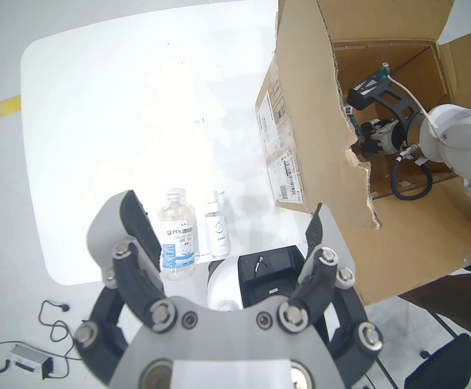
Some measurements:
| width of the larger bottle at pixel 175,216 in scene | 0.063 m |
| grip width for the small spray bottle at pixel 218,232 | 0.039 m |
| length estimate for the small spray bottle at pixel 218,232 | 0.146 m |
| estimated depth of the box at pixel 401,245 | 0.205 m |
